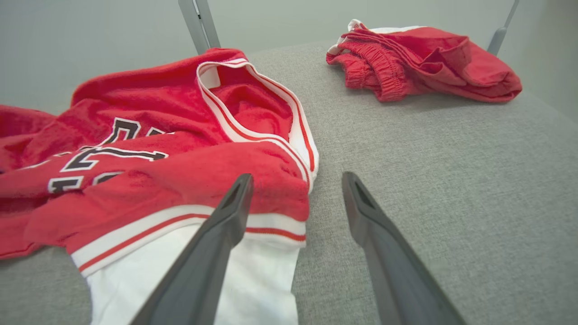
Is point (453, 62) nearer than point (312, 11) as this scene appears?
Yes

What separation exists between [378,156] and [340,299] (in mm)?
111

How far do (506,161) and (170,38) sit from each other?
73.8 centimetres

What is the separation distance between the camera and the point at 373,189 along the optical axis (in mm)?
166

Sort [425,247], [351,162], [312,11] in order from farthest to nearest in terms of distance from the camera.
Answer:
[312,11], [351,162], [425,247]

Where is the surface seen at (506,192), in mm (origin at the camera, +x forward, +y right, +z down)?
(158, 162, 22)

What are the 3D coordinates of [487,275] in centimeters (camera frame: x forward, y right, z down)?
(12.7, 11.9, 6.8)

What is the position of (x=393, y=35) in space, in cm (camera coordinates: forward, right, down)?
(22.9, 11.1, -13.3)

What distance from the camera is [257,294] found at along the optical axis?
0.13 meters

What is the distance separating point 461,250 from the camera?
136 millimetres

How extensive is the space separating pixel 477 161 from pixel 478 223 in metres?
0.06

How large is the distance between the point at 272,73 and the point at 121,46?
21.96 inches

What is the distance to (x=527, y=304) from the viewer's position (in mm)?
115

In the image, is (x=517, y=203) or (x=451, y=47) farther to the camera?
(x=451, y=47)

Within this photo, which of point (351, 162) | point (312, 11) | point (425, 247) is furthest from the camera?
point (312, 11)

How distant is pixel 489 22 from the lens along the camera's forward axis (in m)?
0.72

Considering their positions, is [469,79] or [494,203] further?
[469,79]

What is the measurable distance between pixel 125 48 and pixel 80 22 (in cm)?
11.0

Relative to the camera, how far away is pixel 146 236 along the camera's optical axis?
0.446 feet

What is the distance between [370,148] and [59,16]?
2.604ft

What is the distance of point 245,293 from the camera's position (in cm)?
12.9

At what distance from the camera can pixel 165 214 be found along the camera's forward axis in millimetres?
139

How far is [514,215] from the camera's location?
0.481ft
